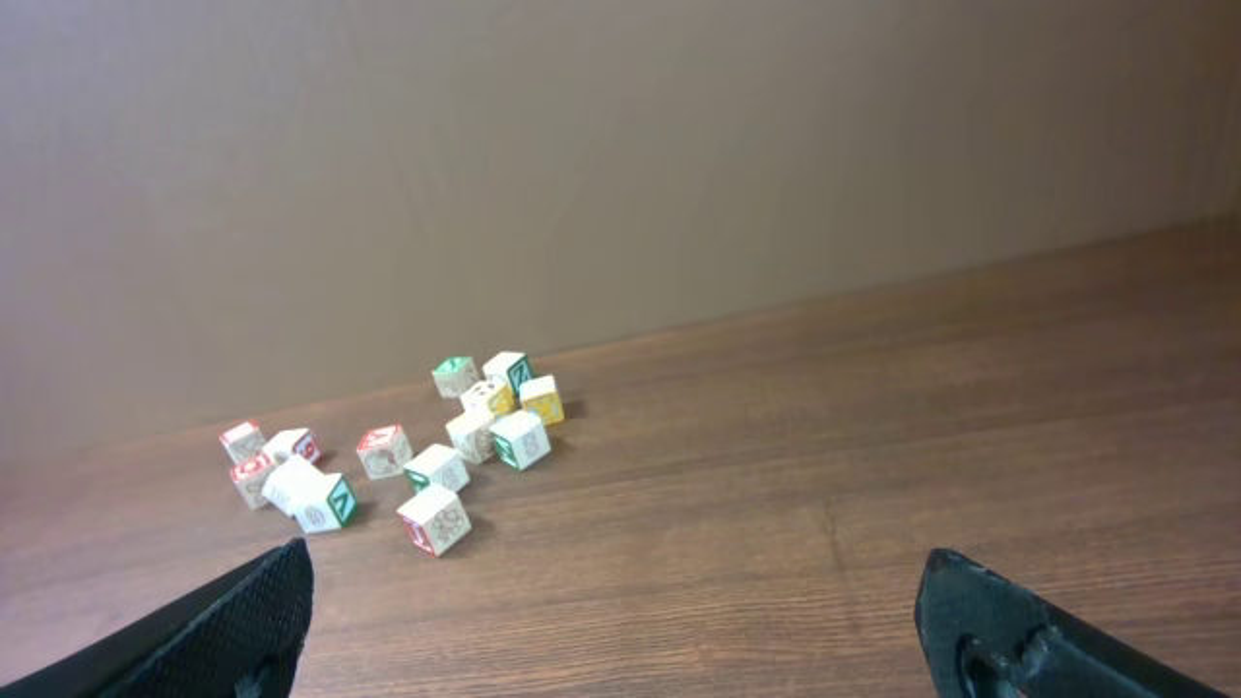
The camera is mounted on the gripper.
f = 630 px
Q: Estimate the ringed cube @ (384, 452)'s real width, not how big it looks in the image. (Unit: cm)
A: 3.7
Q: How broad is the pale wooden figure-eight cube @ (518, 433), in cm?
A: 4.0
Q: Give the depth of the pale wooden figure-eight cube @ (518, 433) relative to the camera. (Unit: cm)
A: 46.1
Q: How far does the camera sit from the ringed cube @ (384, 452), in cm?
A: 49.6
